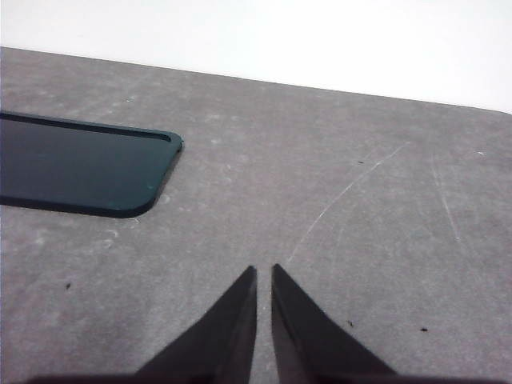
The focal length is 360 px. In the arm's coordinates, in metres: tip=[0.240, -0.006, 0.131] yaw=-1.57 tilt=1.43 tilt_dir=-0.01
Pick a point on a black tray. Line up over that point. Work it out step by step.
Black tray: at (66, 166)
Going straight down, the gripper lands: below the picture
Offset right in the picture ≈ -0.190 m
Offset up in the picture ≈ 0.233 m
Picture right, in the arm's axes = (cos(yaw), sin(yaw)) = (cos(-1.57), sin(-1.57)) = (0.001, -1.000)
Picture up, in the arm's axes = (-sin(yaw), cos(yaw)) = (1.000, 0.001)
Move = offset right × picture right + offset up × picture up = -0.190 × (0.001, -1.000) + 0.233 × (1.000, 0.001) = (0.233, 0.190) m
Target = tip + move = (0.240, -0.006) + (0.233, 0.190) = (0.473, 0.184) m
Length of the move = √(0.233² + 0.190²) = 0.301 m
Lined up to begin with (within 0.02 m)? 0.301 ≥ 0.02, so no
